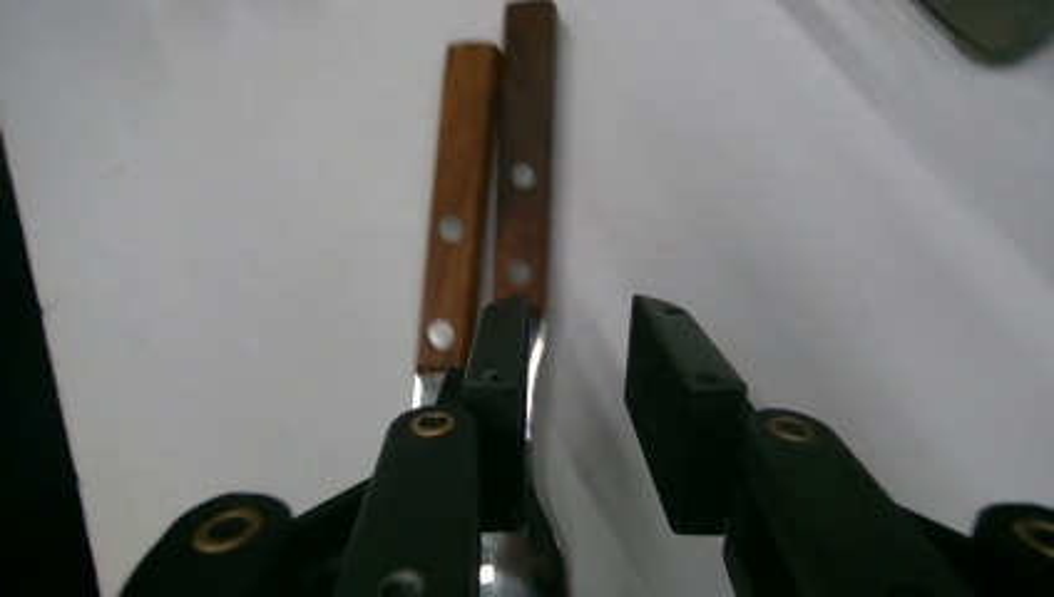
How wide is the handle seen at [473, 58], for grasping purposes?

1.3 cm

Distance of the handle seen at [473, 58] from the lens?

15.1 cm

